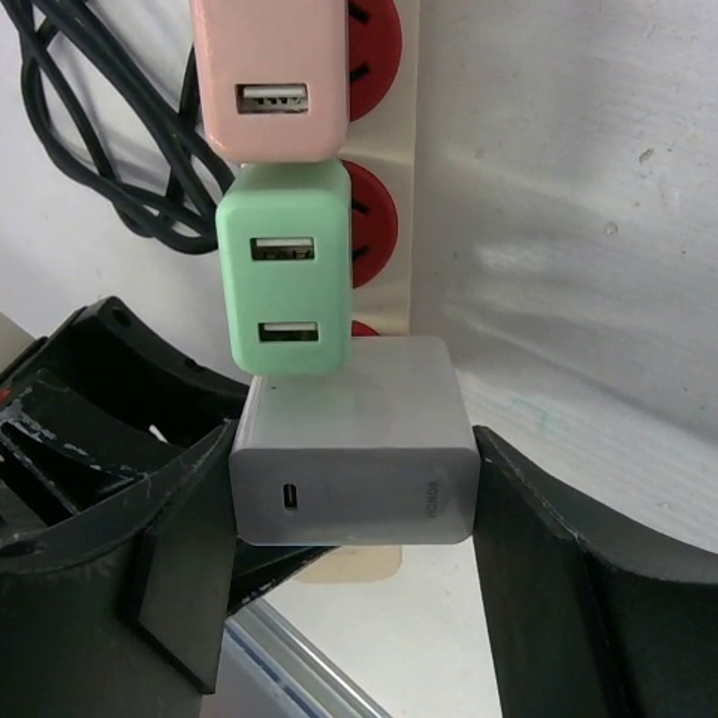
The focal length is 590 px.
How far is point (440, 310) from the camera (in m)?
0.19
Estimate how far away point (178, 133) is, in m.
0.23
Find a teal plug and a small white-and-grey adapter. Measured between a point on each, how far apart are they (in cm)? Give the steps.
Teal plug: at (284, 213), depth ≈ 11.2 cm
Small white-and-grey adapter: at (355, 456), depth ≈ 12.3 cm
Gap across the image ≈ 5.0 cm
Depth gap = 12.3 - 11.2 = 1.1 cm
Straight-line distance = √(gap across the image² + depth gap²) = √(5.0² + 1.1²) = 5.1 cm
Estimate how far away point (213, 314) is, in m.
0.29
